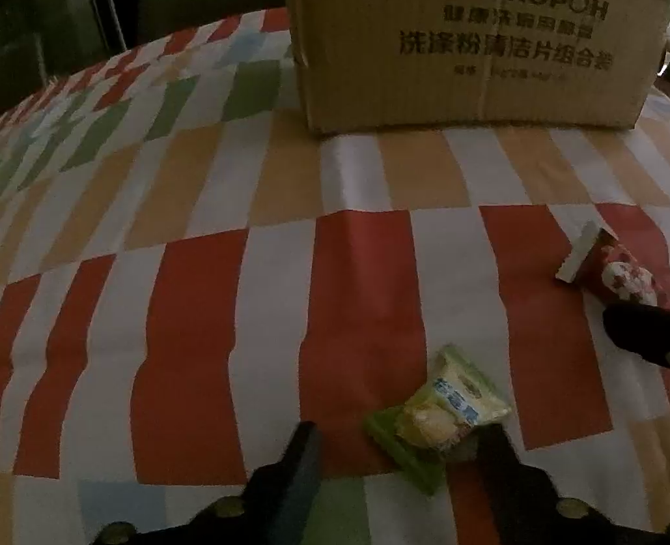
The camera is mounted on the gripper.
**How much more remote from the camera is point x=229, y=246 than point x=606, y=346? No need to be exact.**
2 inches

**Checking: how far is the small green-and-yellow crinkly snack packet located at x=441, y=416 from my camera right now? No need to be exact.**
4 inches

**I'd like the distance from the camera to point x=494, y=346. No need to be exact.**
5 inches

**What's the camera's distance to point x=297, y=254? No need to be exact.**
7 inches

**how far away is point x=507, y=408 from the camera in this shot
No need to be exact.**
5 inches

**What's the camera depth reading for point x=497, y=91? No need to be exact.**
8 inches

